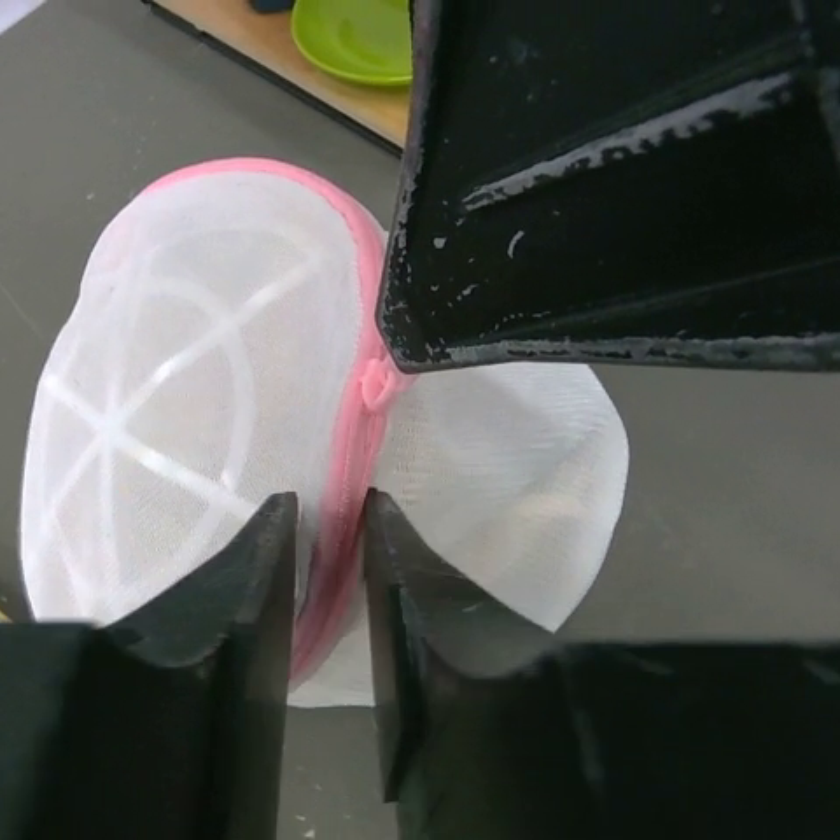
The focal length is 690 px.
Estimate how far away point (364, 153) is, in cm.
39.3
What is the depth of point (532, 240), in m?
0.09
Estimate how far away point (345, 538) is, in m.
0.14
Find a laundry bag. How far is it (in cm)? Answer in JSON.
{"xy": [219, 377], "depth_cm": 17.1}
